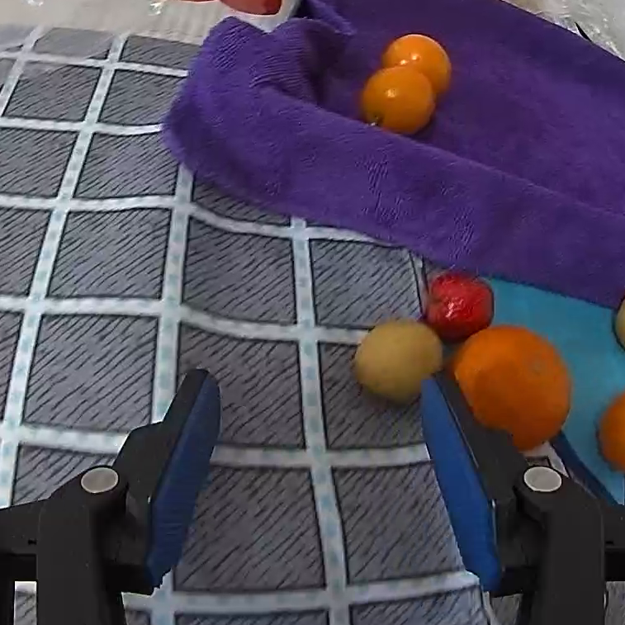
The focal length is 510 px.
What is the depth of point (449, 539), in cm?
12.0
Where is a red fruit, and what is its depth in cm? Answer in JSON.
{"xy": [460, 301], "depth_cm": 15.4}
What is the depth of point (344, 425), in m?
0.137
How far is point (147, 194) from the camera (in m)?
0.162
